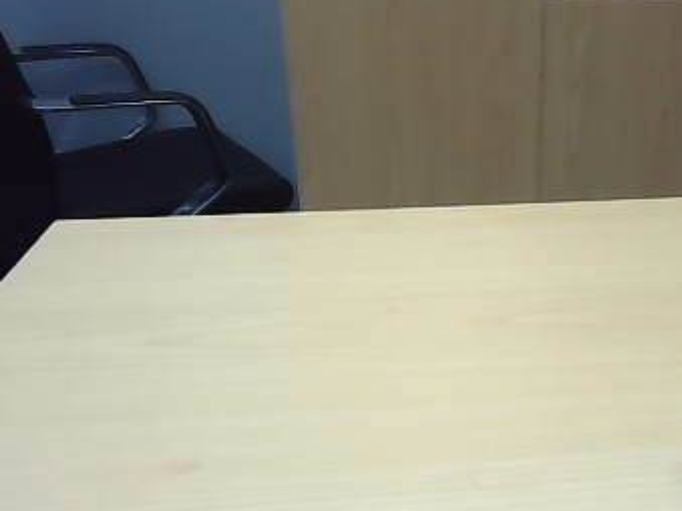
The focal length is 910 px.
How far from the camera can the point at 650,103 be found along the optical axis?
74.36 inches

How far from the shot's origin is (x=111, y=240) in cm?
70.7

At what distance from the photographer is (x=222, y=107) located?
244.3 cm

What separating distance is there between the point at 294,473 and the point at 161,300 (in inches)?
8.70

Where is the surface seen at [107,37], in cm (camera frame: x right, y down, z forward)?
(-55.5, -52.4, 238.0)

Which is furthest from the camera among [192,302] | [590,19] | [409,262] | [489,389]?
[590,19]

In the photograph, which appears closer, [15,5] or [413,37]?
[413,37]

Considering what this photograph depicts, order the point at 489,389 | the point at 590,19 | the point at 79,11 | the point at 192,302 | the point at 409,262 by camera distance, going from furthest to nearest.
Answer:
1. the point at 79,11
2. the point at 590,19
3. the point at 409,262
4. the point at 192,302
5. the point at 489,389

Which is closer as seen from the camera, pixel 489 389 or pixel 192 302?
pixel 489 389

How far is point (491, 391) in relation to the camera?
17.91 inches

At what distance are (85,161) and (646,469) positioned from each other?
199.6cm

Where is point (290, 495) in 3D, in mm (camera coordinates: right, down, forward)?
(-22, 102, 389)

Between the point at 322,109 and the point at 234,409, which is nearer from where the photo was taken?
the point at 234,409

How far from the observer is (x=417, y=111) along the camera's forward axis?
1.91 metres

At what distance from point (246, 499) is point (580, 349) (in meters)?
0.21

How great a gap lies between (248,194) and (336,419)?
1.54m

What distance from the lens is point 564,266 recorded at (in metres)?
0.60

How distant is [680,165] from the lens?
193.8 centimetres

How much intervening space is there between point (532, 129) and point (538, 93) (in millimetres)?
76

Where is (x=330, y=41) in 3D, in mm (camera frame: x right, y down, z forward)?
(-16, -420, 1865)

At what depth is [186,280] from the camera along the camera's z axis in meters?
0.62

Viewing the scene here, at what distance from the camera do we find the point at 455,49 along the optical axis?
1.86 metres

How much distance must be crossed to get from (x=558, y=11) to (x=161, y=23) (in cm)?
101.5
